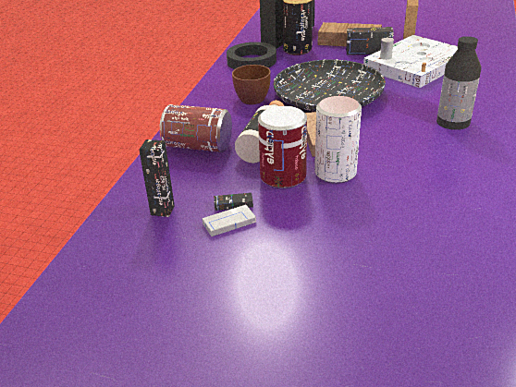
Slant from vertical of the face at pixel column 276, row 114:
90 degrees
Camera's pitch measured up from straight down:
55 degrees
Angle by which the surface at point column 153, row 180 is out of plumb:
0 degrees
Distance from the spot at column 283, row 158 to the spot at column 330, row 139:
8 centimetres
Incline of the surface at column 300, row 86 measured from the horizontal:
2 degrees
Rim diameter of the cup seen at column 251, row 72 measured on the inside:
7 centimetres
